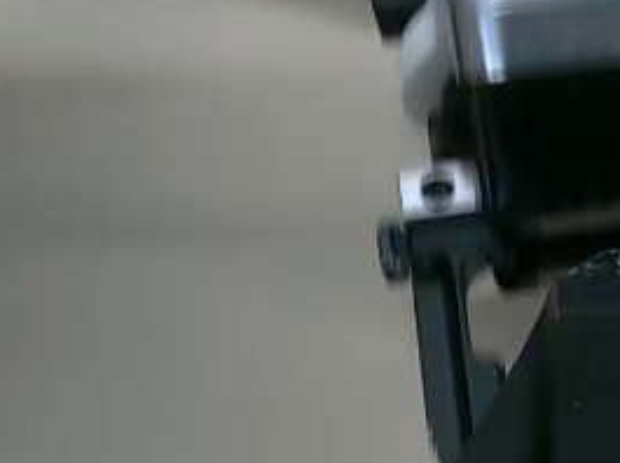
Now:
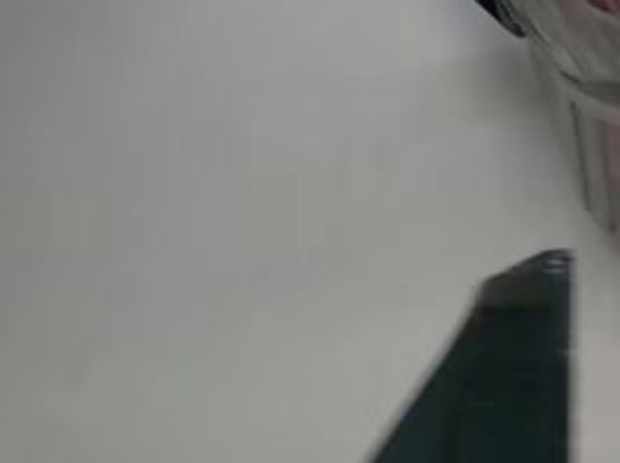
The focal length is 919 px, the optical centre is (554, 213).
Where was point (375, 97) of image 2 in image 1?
out of view
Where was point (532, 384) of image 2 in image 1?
on the gripper
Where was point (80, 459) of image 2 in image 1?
out of view
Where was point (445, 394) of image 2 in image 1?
on the gripper
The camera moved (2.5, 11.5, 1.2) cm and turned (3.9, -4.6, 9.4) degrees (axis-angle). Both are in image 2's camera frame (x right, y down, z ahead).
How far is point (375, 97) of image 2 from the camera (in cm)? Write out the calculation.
Same point in image 1: out of view, so can't triangulate
Depth by eye ≈ 20.8 cm
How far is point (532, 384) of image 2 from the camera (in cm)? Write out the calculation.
Same point in image 1: it moves with the camera, so can't triangulate
Depth by eye ≈ 7.0 cm
